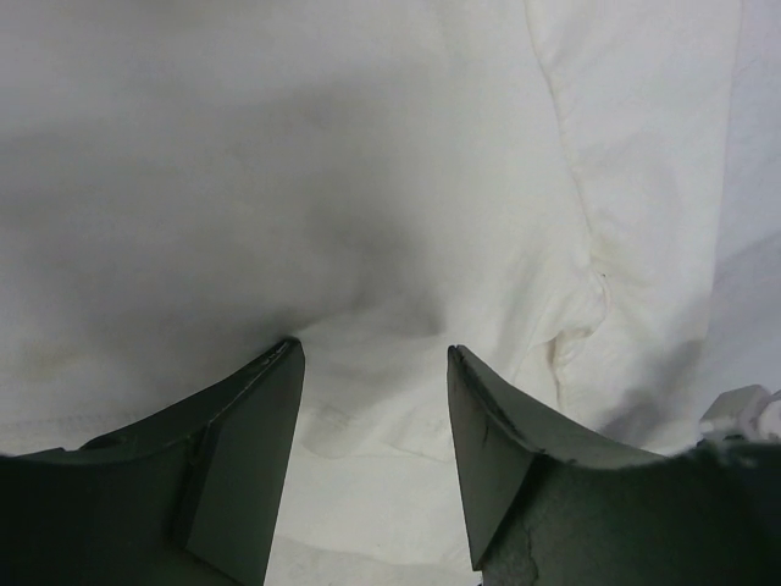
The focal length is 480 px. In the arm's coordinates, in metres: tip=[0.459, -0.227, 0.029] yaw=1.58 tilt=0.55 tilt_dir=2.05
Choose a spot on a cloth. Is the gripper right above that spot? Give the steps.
Cloth: at (383, 182)
Spot straight below the gripper: (359, 336)
Offset right in the picture ~ 0.010 m
Offset up in the picture ~ 0.050 m
Picture right, in the arm's axes = (cos(yaw), sin(yaw)) = (cos(1.58), sin(1.58)) = (-0.009, 1.000)
Picture up, in the arm's axes = (-sin(yaw), cos(yaw)) = (-1.000, -0.009)
Move = offset right * picture right + offset up * picture up = 0.010 * (-0.009, 1.000) + 0.050 * (-1.000, -0.009) = (-0.050, 0.010) m
Goal = tip + move = (0.459, -0.227) + (-0.050, 0.010) = (0.409, -0.217) m
Length of the move = sqrt((-0.050)**2 + 0.010**2) = 0.051 m
Lined up (within 0.02 m)? 0.051 >= 0.02, so no
